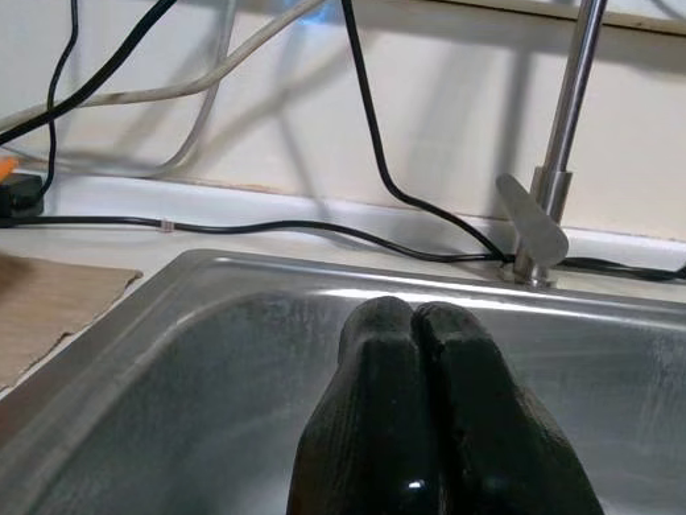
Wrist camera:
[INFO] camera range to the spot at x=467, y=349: 7.5 cm.
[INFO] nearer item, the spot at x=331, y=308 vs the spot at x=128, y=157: The spot at x=331, y=308.
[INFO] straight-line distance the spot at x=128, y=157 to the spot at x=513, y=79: 31.5 cm.
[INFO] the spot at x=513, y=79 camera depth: 41.7 cm.
